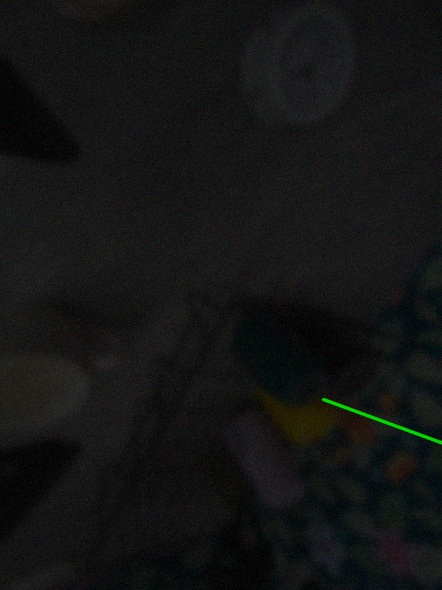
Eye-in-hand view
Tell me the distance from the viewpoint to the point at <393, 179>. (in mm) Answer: 401 mm
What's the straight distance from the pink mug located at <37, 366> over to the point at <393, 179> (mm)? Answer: 478 mm
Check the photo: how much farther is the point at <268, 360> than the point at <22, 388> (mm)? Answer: 63 mm
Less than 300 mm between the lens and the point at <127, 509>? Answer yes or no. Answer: no
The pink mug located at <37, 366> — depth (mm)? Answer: 295 mm
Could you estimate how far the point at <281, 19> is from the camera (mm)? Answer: 230 mm
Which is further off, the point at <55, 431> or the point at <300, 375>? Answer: the point at <55, 431>
